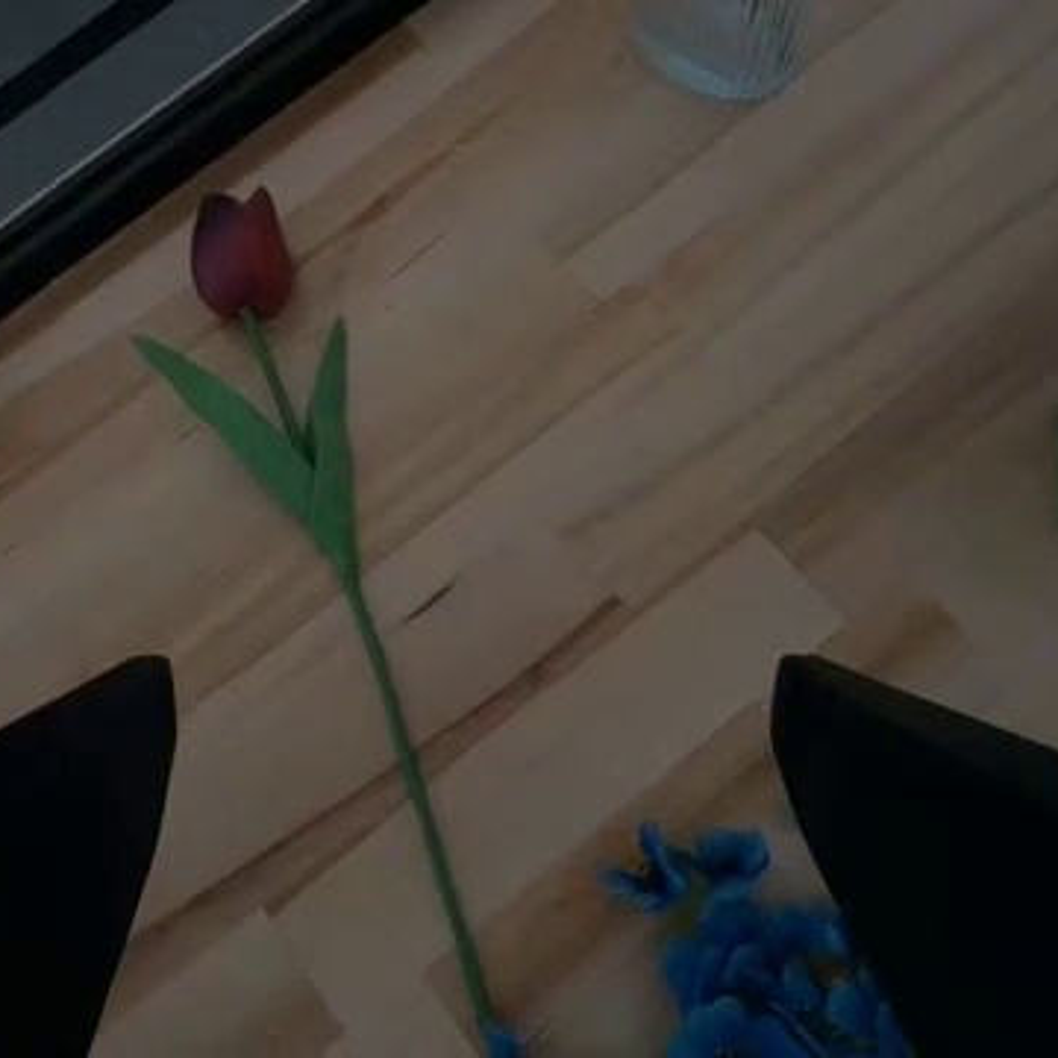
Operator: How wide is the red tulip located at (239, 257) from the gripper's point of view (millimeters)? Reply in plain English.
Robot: The red tulip located at (239, 257): about 34 millimeters.
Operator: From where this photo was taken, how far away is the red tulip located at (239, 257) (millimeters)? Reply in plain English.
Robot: Looks like 344 millimeters.
